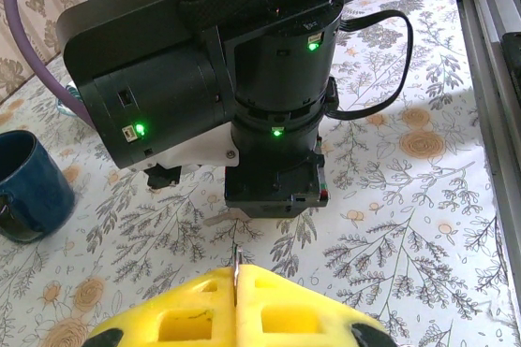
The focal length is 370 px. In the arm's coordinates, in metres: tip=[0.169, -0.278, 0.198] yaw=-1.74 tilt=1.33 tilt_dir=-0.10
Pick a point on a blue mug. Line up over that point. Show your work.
Blue mug: at (7, 180)
Going straight down, the gripper lands: below the image
Error right in the image ≈ -0.226 m
Error up in the image ≈ 0.175 m
Image right, in the arm's axes = (cos(yaw), sin(yaw)) = (cos(-1.74), sin(-1.74)) = (-0.168, -0.986)
Image up, in the arm's axes = (-sin(yaw), cos(yaw)) = (0.986, -0.168)
Move = error right * image right + error up * image up = -0.226 * (-0.168, -0.986) + 0.175 * (0.986, -0.168) = (0.211, 0.193) m
New position = tip + move = (0.169, -0.278) + (0.211, 0.193) = (0.380, -0.085) m
Distance to move = sqrt(0.211^2 + 0.193^2) = 0.286 m
Lined up before moving (within 0.02 m)? 0.286 >= 0.02, so no
